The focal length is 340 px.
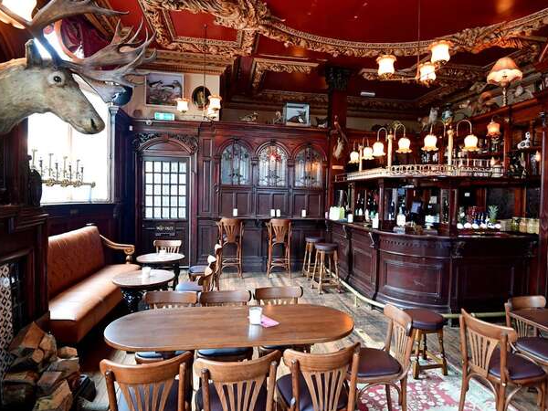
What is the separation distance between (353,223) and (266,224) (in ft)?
6.91

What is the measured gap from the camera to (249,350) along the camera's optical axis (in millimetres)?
2731

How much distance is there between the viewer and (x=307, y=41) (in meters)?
5.89

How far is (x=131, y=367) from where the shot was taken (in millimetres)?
1640

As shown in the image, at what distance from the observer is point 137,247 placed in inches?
288

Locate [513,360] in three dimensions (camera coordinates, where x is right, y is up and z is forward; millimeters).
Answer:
(1781, -1150, 2425)

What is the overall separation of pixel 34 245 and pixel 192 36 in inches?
182

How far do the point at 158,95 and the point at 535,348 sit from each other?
295 inches

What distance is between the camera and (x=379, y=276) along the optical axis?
16.4ft

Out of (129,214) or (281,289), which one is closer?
(281,289)

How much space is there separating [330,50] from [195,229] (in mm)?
4490

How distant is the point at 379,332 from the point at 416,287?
3.02 ft

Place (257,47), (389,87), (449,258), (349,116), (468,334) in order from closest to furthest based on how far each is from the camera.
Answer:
(468,334) < (449,258) < (257,47) < (389,87) < (349,116)

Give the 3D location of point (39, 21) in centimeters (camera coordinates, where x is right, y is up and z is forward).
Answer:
(-142, 112, 218)

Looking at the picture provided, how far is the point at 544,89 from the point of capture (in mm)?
4519

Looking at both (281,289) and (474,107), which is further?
(474,107)

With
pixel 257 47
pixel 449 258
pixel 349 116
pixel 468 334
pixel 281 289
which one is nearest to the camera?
pixel 468 334

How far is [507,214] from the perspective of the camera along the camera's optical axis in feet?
21.0

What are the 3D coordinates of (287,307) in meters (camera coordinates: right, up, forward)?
(0.11, -0.84, 2.83)

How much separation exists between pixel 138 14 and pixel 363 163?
5.70 meters

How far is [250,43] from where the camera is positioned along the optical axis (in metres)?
6.17

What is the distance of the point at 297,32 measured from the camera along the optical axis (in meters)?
5.64

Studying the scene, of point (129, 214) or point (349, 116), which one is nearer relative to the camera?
point (129, 214)
